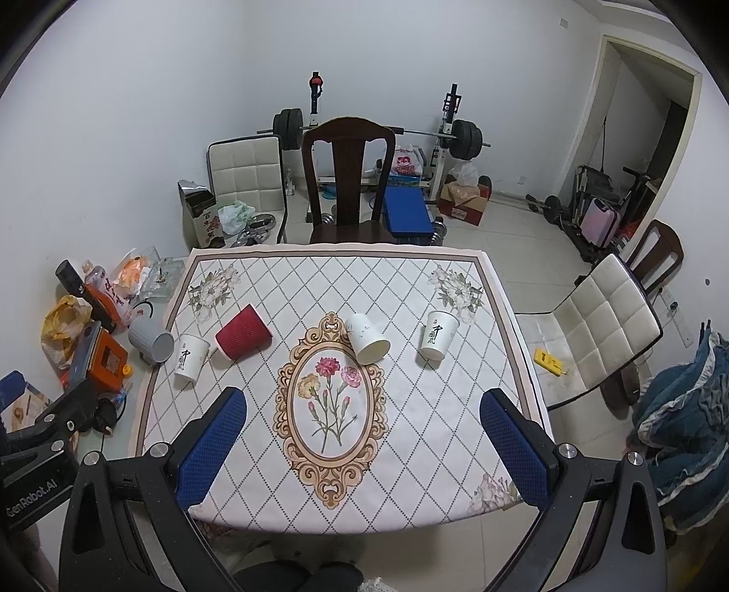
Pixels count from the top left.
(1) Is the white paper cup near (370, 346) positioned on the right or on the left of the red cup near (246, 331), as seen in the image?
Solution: right
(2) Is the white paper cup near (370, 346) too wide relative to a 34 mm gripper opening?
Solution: yes
